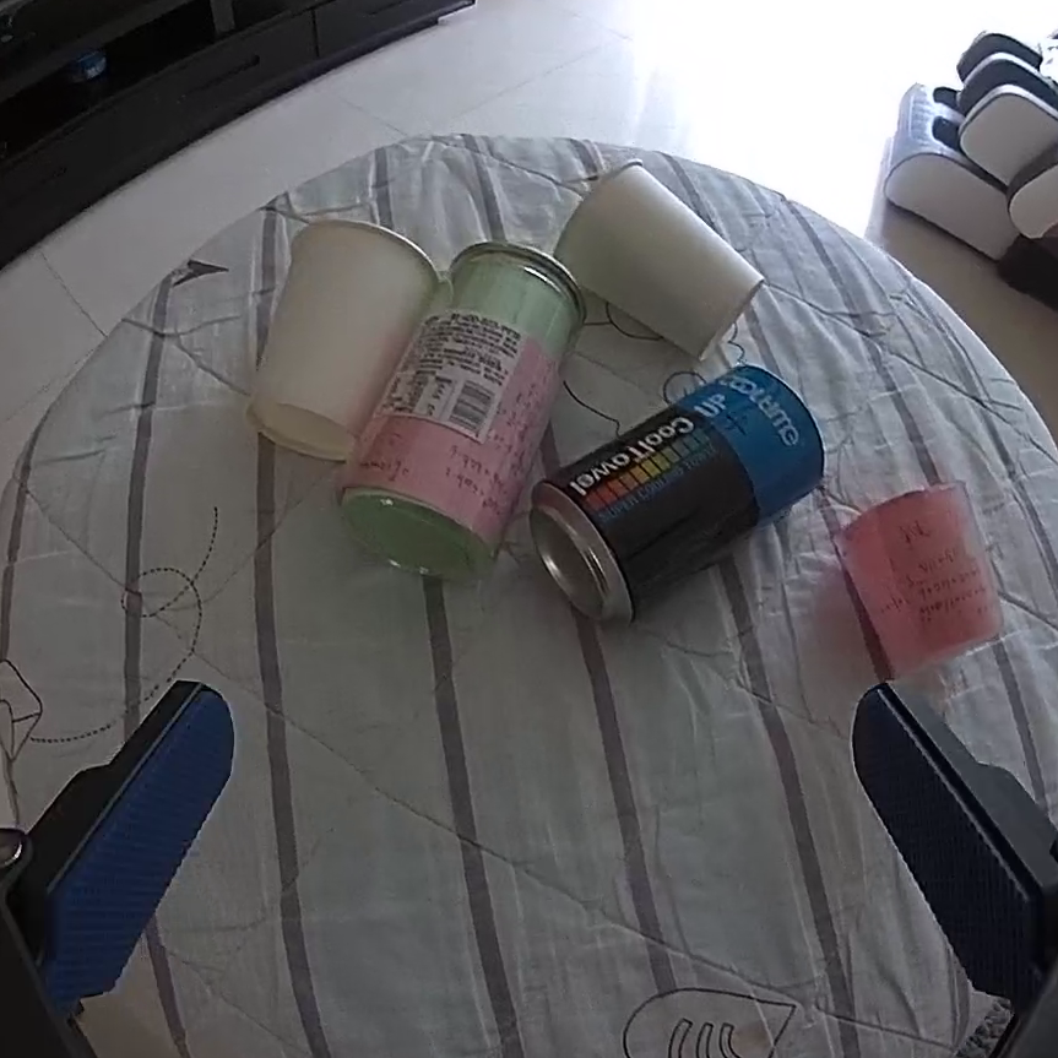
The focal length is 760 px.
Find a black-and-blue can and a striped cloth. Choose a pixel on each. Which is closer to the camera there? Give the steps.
Black-and-blue can: at (666, 495), depth ≈ 26.9 cm
Striped cloth: at (537, 905), depth ≈ 24.4 cm
Depths: 24.4 < 26.9
Closer to the camera: striped cloth
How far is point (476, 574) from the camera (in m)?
0.29
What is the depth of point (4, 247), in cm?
124.2
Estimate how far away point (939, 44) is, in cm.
214.4
